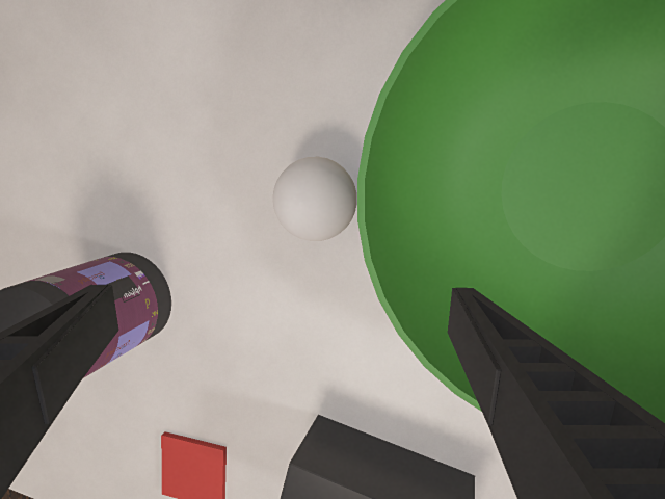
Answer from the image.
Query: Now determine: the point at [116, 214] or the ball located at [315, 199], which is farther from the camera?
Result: the point at [116, 214]
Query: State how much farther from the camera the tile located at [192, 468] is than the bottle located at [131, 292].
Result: 5.0 centimeters
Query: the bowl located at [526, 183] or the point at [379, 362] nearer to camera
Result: the bowl located at [526, 183]
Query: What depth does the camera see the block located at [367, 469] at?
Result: 27.4 centimeters
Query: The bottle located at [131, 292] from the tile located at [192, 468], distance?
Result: 13.2 centimeters
